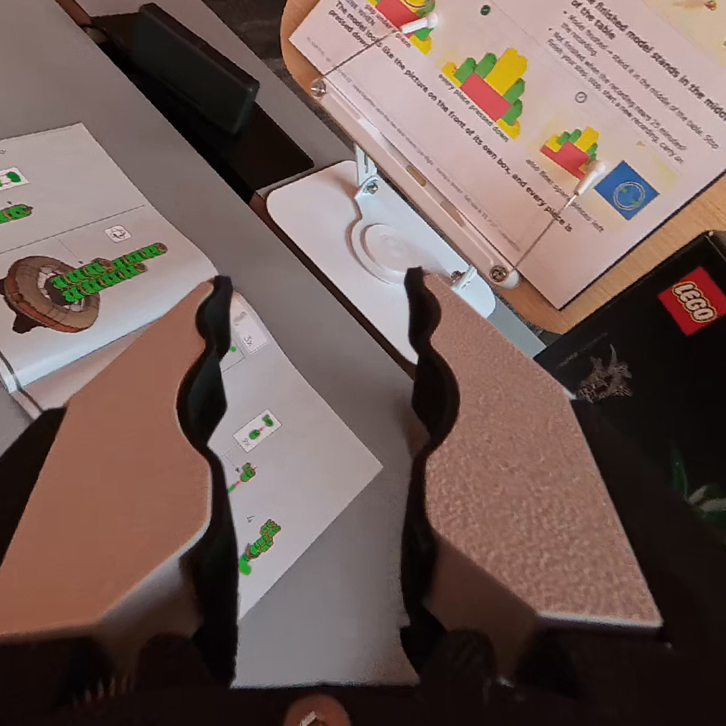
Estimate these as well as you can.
Input: Give me the range from the camera to the open instruction booklet located at (56, 238). A rough figure will do.
Output: 16 in
Input: Give me the range from the camera to the spot at (129, 474). A rough figure will do.
Output: 3 in
Input: how far away is the spot at (232, 609) from the camera in this shot
A rough figure will do.
Output: 13 in
Input: please estimate depth for the spot at (333, 268)
A rough figure will do.
Output: 21 in
Input: What's the distance from my viewpoint to the spot at (418, 154)? A rough figure will do.
Output: 16 in
Input: Please tell me the depth of the spot at (512, 403) as seen from the camera. A rough figure will do.
Output: 4 in
